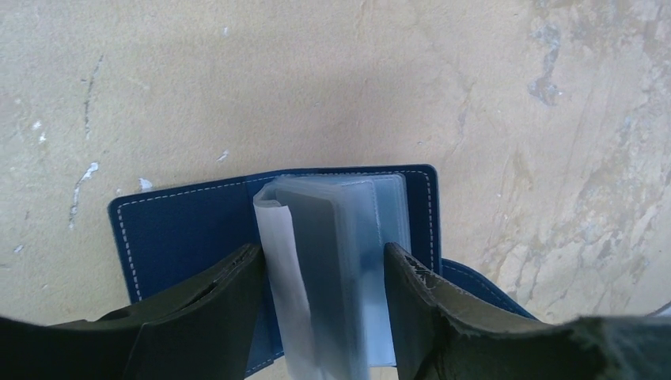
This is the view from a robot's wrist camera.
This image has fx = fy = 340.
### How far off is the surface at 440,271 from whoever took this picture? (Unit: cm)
14.6 cm

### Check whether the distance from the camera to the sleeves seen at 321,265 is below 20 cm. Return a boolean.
True

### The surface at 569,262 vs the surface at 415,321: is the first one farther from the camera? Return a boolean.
True

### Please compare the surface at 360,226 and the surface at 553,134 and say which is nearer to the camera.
The surface at 360,226

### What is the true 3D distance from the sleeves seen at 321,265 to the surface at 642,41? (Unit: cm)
35.1 cm

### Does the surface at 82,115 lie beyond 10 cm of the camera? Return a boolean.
True

